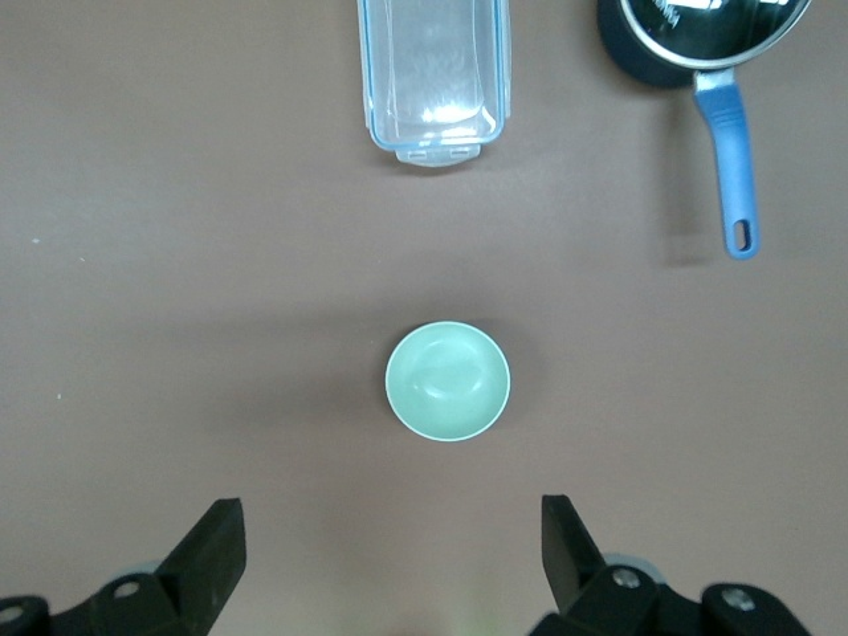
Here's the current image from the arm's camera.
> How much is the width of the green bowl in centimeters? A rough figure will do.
14cm or so.
